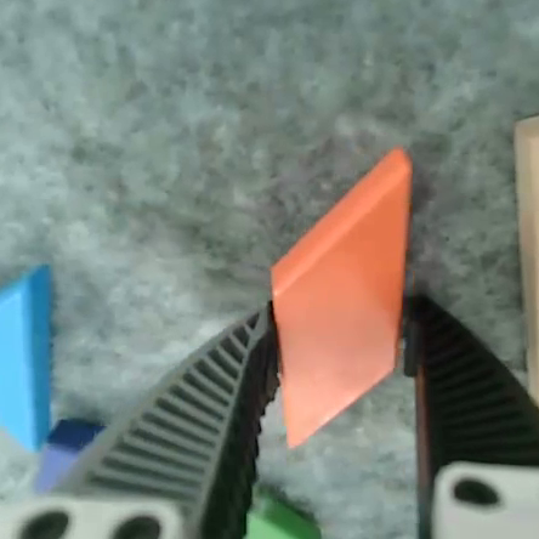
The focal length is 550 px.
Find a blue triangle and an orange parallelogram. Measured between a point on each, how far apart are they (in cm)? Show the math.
Blue triangle: at (0, 355), depth ~ 11.2 cm
Orange parallelogram: at (342, 300), depth ~ 10.3 cm
Difference in the image plane ~ 7.0 cm
Depth difference = 11.2 - 10.3 = 0.9 cm
Distance = sqrt(difference in the image plane**2 + depth difference**2) = sqrt(7.0**2 + 0.9**2) = 7.1 cm
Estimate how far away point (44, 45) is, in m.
0.09
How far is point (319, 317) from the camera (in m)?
0.11
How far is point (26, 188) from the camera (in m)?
0.10
